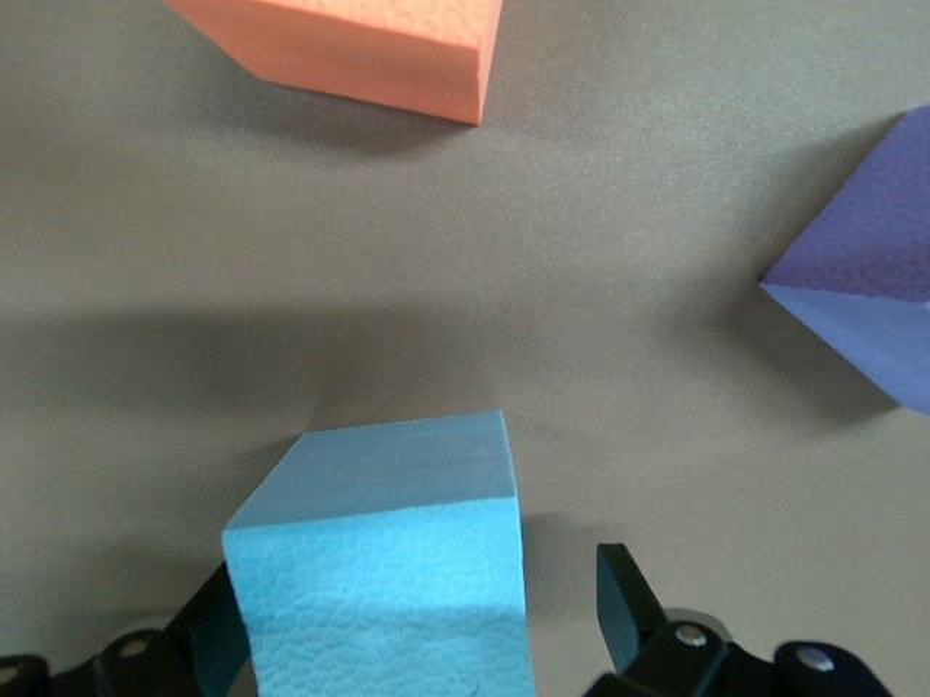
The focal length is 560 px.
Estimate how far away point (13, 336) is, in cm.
16.5
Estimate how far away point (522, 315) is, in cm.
16.2
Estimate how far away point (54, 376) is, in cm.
16.7
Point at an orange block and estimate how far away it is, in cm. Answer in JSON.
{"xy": [409, 54], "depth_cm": 10.3}
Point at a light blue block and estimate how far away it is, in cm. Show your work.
Pixel: (372, 552)
Opposite edges: (231, 577), (521, 553)
Apparent size = sqrt((521 - 231)^2 + (577 - 553)^2) = 291 px
Real size: about 5.7 cm
Depth = focal length * real size / apparent size = 560 * 5.7 / 291 = 11.0 cm
